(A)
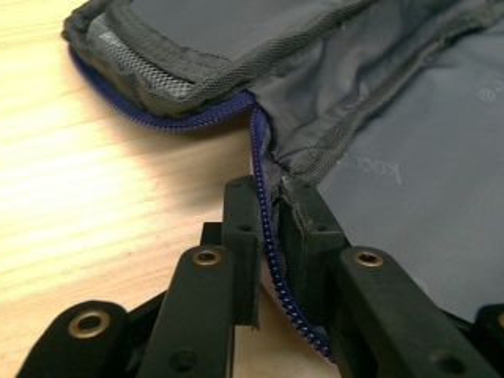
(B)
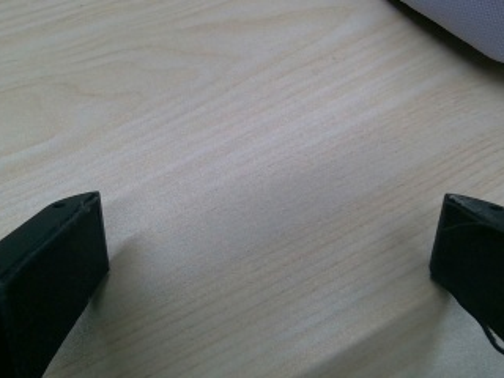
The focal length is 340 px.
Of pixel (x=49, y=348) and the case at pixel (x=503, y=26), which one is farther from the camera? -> case at pixel (x=503, y=26)
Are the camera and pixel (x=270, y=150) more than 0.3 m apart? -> no
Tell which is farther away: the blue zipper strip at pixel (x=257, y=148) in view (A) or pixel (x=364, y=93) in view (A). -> pixel (x=364, y=93) in view (A)
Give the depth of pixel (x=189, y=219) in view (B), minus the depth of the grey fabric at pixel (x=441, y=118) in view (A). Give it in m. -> -0.044
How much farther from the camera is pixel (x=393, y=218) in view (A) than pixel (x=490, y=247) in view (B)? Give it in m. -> 0.046
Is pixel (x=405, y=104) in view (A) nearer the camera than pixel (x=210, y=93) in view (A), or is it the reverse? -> pixel (x=210, y=93) in view (A)
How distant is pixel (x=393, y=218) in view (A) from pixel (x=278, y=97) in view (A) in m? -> 0.057
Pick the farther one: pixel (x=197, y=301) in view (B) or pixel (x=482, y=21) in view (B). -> pixel (x=482, y=21) in view (B)
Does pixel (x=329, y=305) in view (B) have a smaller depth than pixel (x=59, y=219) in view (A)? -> yes
